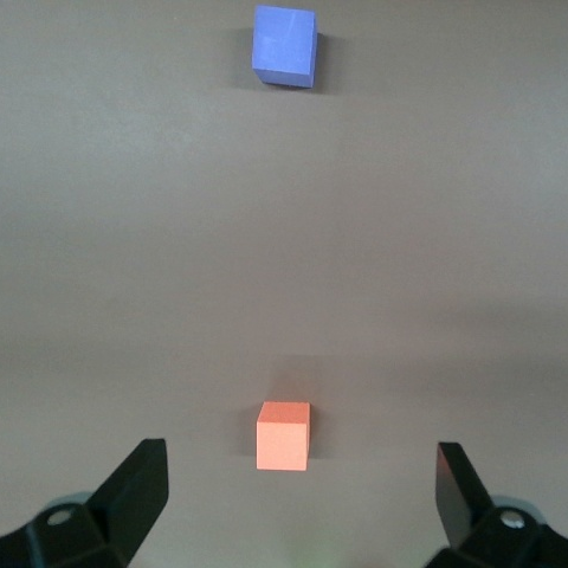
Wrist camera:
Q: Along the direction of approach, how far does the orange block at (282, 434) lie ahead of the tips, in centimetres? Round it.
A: approx. 36 cm
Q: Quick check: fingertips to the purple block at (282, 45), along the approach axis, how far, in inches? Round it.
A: approx. 13 in
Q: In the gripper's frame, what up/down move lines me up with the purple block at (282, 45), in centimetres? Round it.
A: 27 cm up
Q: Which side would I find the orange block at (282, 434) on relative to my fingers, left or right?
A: left
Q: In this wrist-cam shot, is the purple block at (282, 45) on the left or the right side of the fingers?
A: left
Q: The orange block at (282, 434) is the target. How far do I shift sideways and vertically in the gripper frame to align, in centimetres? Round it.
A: 5 cm left and 16 cm down
